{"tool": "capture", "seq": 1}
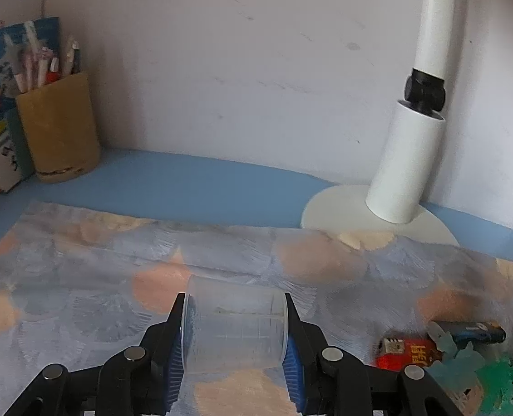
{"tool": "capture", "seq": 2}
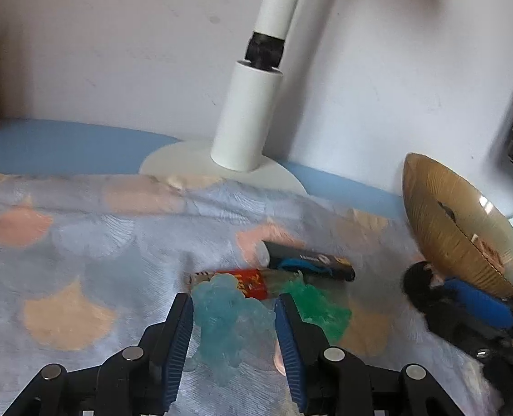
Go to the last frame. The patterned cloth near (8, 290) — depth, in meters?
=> 0.12
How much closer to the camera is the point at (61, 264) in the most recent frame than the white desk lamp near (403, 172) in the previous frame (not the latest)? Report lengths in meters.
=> 0.07
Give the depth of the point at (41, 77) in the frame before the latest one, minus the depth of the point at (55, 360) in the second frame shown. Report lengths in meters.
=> 0.12
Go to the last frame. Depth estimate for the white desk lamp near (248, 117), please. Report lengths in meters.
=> 0.25
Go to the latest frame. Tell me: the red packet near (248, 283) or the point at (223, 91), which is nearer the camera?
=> red packet near (248, 283)
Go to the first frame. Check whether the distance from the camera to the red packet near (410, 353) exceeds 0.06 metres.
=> yes
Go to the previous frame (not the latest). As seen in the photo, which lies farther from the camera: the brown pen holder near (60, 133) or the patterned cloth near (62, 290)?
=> brown pen holder
